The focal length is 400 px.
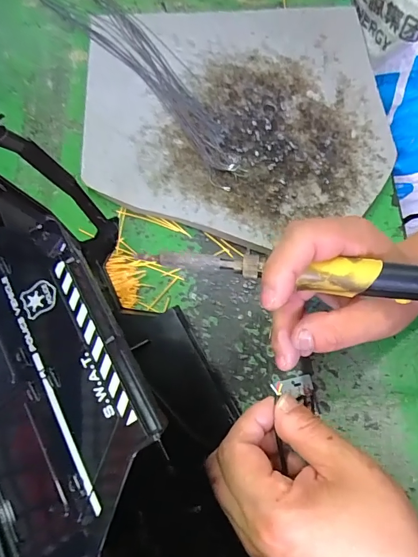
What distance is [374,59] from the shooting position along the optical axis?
585mm

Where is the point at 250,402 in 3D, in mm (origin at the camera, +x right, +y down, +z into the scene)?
(29, 86, 262)

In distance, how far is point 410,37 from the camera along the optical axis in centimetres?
52.9

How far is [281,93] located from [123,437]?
33.3cm

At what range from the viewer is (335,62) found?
1.280 ft

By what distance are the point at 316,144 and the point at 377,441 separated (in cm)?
24.2

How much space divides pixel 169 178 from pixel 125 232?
0.183ft

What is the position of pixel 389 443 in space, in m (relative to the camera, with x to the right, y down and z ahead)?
(0.117, 0.108, 0.235)

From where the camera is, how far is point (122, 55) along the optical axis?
1.378 ft

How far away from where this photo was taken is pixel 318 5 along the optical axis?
43.4cm

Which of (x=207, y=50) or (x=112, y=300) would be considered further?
(x=207, y=50)

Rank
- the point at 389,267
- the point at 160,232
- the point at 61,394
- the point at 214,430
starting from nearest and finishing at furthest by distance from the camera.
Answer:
the point at 61,394 → the point at 389,267 → the point at 214,430 → the point at 160,232

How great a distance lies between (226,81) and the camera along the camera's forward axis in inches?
15.42

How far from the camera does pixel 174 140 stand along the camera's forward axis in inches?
14.40

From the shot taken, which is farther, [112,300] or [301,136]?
[301,136]

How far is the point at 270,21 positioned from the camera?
1.388 feet

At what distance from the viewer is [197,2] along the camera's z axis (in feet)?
1.537

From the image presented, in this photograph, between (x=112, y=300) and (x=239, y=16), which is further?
(x=239, y=16)

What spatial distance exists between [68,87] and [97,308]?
322 millimetres

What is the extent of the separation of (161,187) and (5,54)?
232 mm

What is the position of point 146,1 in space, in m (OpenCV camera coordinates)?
(-0.056, -0.277, 0.478)

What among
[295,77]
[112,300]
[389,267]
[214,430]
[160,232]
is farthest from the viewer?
[295,77]

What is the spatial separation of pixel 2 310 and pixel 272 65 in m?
0.329
